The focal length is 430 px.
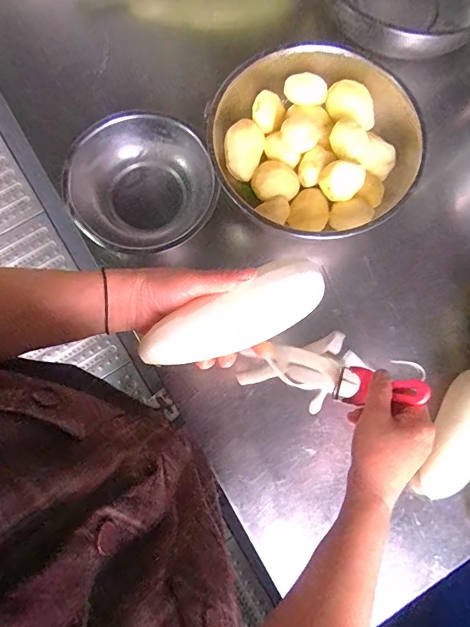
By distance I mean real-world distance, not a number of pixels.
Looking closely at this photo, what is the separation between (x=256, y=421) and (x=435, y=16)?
661 millimetres

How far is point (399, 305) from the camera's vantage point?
546 millimetres

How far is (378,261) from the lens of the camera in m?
0.558

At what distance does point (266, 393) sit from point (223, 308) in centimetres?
17.9

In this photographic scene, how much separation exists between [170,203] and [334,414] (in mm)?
355

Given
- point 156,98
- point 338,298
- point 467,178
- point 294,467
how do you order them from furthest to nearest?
point 156,98, point 467,178, point 338,298, point 294,467

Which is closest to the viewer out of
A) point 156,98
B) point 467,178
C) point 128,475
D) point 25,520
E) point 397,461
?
point 25,520

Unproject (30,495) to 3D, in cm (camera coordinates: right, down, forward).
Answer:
(-9.0, 8.0, 18.7)

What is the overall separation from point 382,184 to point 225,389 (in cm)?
32.5

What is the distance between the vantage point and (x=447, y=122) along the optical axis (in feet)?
2.233

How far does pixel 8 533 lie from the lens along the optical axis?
0.177m

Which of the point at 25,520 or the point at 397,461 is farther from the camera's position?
the point at 397,461

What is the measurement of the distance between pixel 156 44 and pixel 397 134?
1.473 ft

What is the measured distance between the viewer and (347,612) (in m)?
0.307

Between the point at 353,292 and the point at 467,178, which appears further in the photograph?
the point at 467,178

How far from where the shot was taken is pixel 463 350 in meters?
0.546

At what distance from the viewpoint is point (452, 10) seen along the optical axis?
648mm

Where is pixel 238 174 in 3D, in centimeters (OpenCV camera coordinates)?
(0.5, -17.9, 55.2)

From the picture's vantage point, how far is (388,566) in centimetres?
47.7

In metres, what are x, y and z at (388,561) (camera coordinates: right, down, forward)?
(0.172, 0.277, 0.479)

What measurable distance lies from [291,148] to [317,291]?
9.81 inches

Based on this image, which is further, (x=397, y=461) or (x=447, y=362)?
(x=447, y=362)

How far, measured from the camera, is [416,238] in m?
0.568
